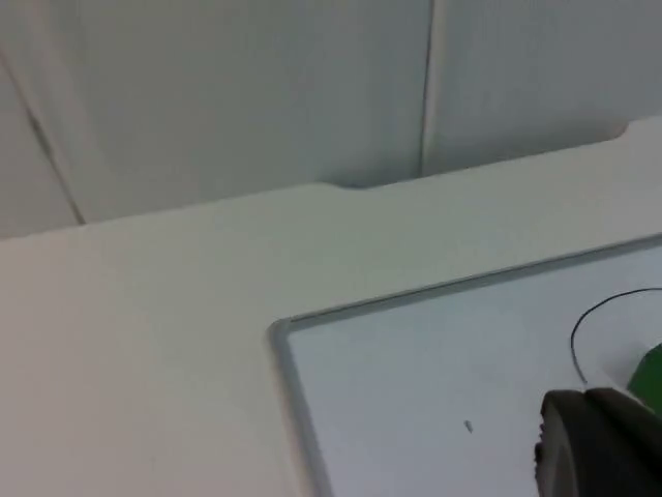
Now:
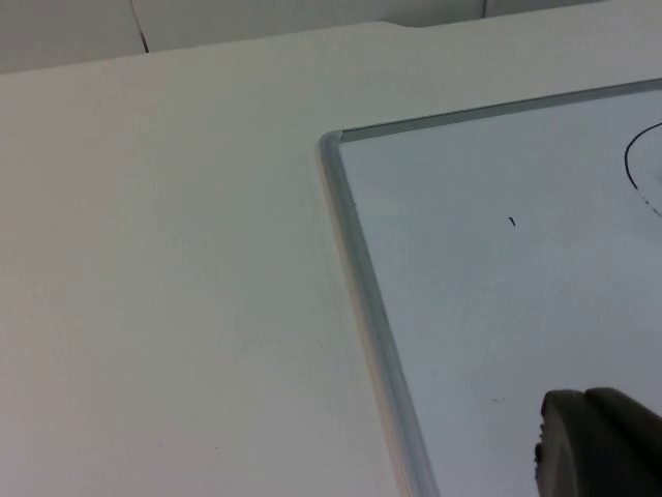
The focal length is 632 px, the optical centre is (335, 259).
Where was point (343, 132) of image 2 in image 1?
[292, 321]
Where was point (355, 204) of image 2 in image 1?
[305, 410]
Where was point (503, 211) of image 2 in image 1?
[455, 414]
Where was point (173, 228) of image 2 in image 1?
[112, 452]
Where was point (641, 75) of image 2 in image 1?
[578, 242]
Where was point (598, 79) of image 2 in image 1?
[537, 247]
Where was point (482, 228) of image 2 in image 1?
[435, 436]
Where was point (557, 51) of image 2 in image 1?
[495, 215]
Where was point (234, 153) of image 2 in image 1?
[177, 350]
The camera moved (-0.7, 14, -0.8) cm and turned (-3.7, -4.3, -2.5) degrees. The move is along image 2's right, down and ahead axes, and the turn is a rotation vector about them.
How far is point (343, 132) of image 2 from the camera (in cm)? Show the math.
In image 1: (292, 321)
Lens distortion: small
Corrected for the turn = (292, 321) rotated by (3.7, 4.3, 2.5) degrees = (338, 279)
Parallax in y = 279 - 132 = 147 px
Pixels from centre = 279 - 259 = 20 px
Depth = (focal length * move down - pixels from centre * move ahead) / parallax = (632 * 14 - 20 * (-0.8)) / 147 = (8848 - (-16)) / 147 = 8864 / 147 = 60.3 cm
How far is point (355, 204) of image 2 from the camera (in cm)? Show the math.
In image 1: (305, 410)
Lens distortion: small
Corrected for the turn = (305, 410) rotated by (3.7, 4.3, 2.5) degrees = (347, 367)
Parallax in y = 367 - 204 = 163 px
Pixels from centre = 367 - 259 = 108 px
Depth = (focal length * move down - pixels from centre * move ahead) / parallax = (632 * 14 - 108 * (-0.8)) / 163 = (8848 - (-86.4)) / 163 = 8934.4 / 163 = 54.8 cm
